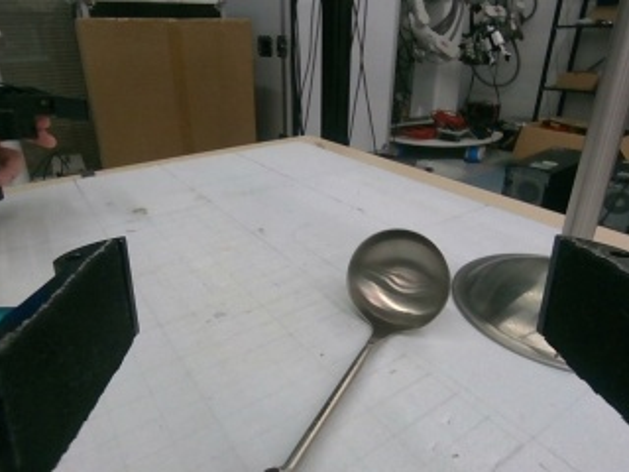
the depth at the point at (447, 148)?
2.96 m

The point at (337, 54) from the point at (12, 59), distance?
1.68 m

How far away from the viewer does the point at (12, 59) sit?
2.02 m

